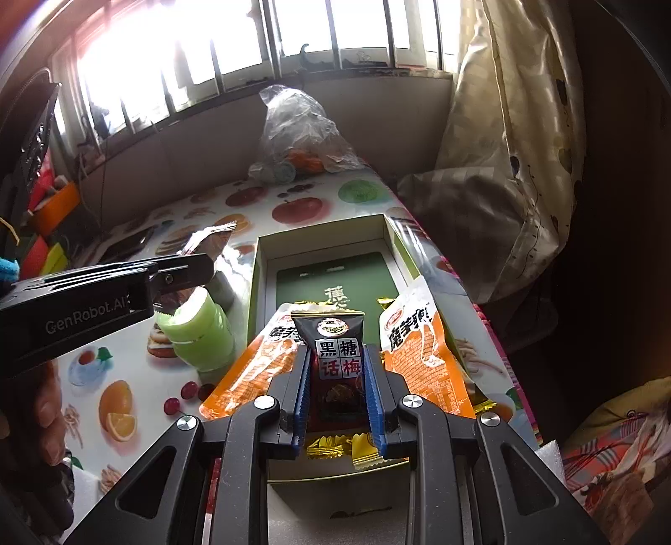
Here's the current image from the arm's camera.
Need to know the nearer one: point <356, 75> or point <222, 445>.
point <222, 445>
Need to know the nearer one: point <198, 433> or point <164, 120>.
point <198, 433>
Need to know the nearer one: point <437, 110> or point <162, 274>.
point <162, 274>
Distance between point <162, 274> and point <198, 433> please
79 millimeters
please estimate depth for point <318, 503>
127 millimeters
